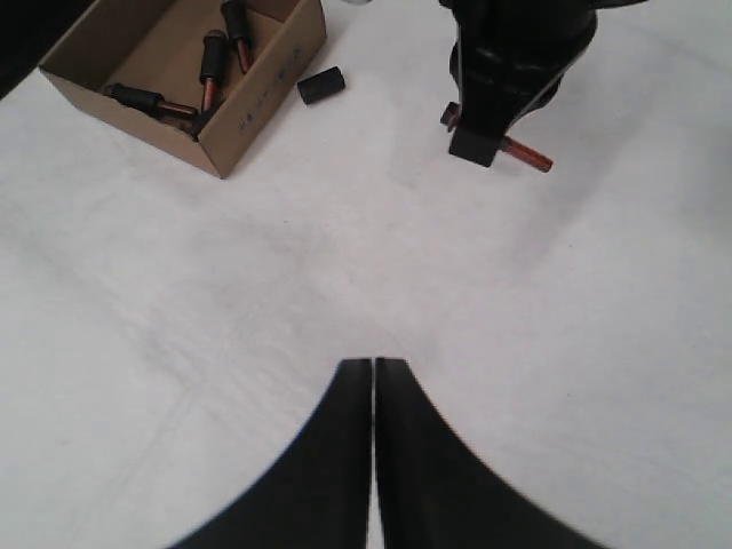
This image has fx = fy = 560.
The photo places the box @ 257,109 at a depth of 16 in.
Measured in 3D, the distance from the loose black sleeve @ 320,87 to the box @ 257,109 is 2 in.
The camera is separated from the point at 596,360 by 13 in.
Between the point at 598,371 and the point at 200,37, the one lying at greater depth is the point at 200,37.
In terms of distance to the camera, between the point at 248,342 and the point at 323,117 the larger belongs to the point at 323,117.
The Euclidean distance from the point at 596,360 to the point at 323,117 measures 10 in.
